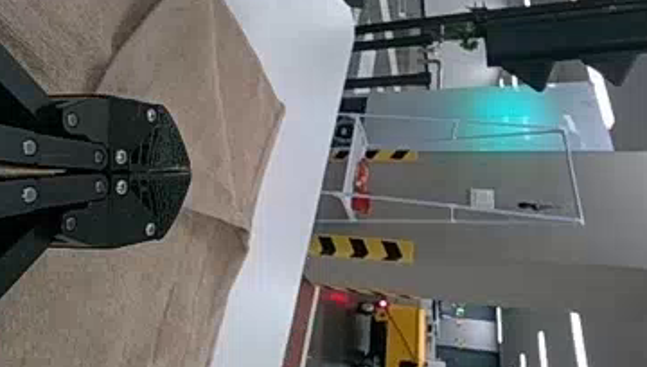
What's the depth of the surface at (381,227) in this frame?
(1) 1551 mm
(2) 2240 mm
(2) 2240 mm

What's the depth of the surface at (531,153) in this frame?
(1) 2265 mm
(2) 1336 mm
(1) 2265 mm

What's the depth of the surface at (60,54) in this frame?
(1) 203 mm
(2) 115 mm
(1) 203 mm

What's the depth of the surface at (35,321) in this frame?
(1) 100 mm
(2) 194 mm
(2) 194 mm

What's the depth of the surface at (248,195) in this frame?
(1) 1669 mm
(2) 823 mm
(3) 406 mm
(3) 406 mm

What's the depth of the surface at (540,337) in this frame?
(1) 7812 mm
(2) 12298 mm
(1) 7812 mm

